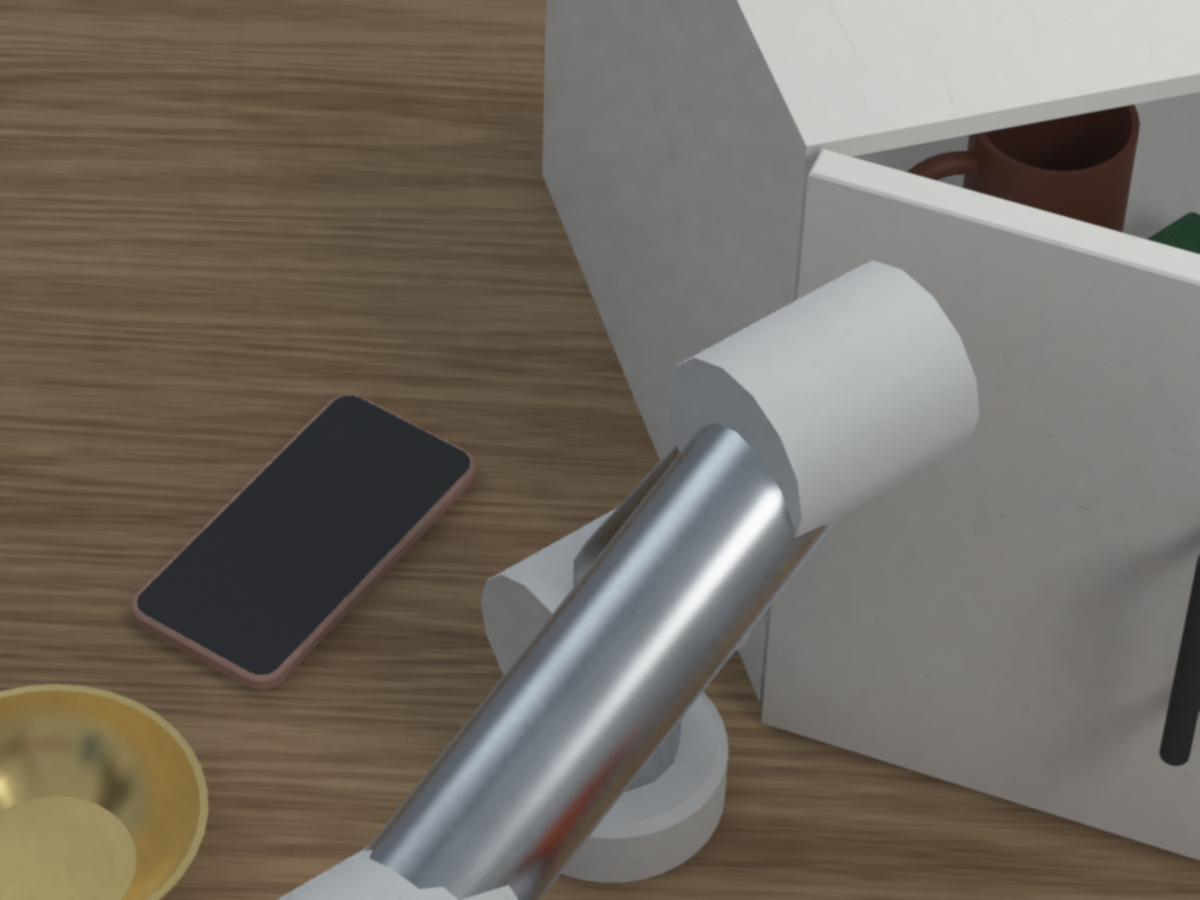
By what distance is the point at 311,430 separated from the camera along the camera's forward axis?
1.70m

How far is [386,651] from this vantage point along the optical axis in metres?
1.63

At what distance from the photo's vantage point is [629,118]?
1.64 meters

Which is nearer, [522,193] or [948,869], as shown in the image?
[948,869]

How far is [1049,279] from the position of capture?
1.39m

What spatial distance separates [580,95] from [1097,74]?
0.34 metres

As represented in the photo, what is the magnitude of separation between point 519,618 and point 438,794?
8.80 inches

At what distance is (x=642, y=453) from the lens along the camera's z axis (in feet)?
5.61

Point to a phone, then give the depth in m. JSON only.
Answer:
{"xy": [303, 541], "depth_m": 1.661}

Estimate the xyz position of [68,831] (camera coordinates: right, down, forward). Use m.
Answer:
(-0.200, 0.143, 1.564)

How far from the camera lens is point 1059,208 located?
1.70m

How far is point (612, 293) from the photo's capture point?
1732 mm

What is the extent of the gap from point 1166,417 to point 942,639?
0.528 feet

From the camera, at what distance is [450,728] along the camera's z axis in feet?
5.28

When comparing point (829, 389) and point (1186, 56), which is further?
point (1186, 56)

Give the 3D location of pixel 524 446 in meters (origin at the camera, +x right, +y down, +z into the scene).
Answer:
(-0.031, -0.001, 1.710)

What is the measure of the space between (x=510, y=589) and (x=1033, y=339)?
0.21 metres

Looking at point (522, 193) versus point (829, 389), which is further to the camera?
point (522, 193)
